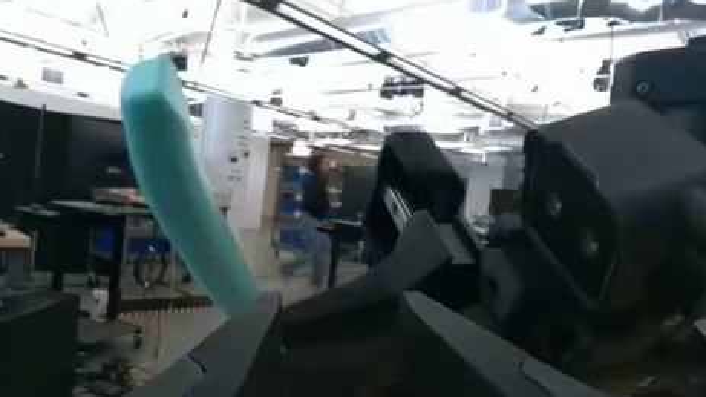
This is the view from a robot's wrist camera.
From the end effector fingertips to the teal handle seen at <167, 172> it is 1.9 inches.
